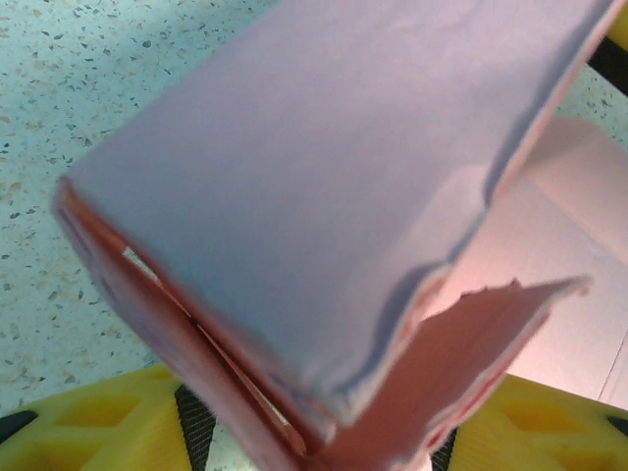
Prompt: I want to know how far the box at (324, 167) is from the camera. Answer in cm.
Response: roughly 3.6 cm

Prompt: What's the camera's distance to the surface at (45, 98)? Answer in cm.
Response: roughly 14.0 cm

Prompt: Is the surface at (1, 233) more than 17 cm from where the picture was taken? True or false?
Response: false

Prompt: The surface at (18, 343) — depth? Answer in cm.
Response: roughly 11.9 cm

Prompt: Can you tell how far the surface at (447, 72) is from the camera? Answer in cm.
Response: roughly 4.3 cm

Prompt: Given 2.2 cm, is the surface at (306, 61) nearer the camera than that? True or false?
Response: false

